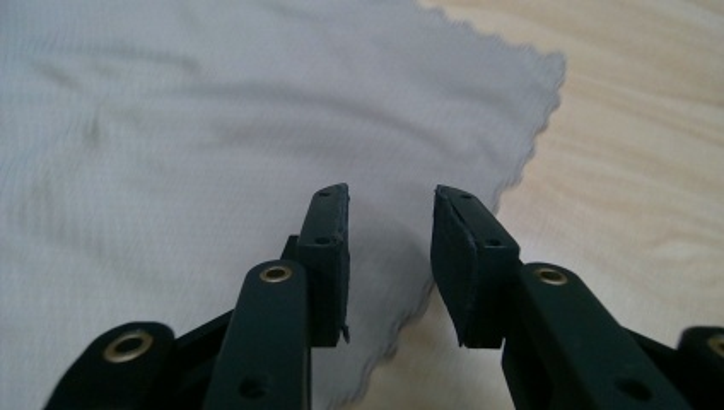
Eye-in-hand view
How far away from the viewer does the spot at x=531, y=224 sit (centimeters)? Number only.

12.0

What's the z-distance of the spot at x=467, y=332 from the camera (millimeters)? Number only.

75

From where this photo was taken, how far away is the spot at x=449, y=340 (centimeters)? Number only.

10.4

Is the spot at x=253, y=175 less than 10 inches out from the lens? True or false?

true

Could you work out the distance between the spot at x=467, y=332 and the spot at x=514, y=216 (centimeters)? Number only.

5.9

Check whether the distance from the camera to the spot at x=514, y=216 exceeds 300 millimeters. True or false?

false

